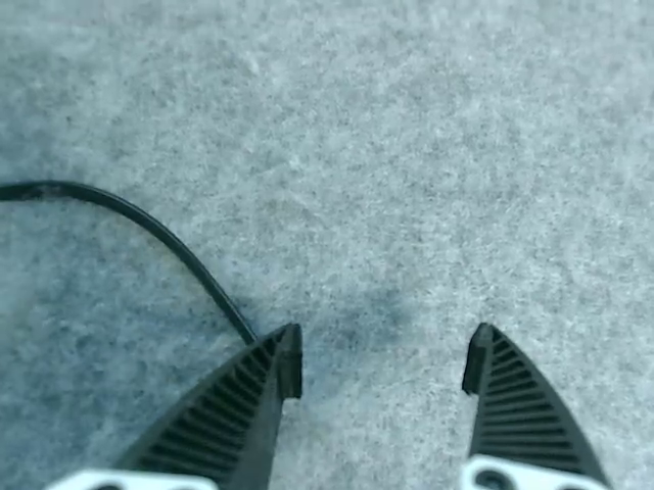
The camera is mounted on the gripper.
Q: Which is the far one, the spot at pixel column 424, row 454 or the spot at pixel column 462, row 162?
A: the spot at pixel column 462, row 162
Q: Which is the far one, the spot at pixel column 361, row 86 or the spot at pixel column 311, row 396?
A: the spot at pixel column 361, row 86
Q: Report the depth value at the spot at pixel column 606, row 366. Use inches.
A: 5.9 inches
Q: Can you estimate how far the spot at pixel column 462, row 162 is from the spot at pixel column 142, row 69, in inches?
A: 4.5 inches
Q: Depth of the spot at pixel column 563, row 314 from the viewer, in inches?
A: 6.0 inches
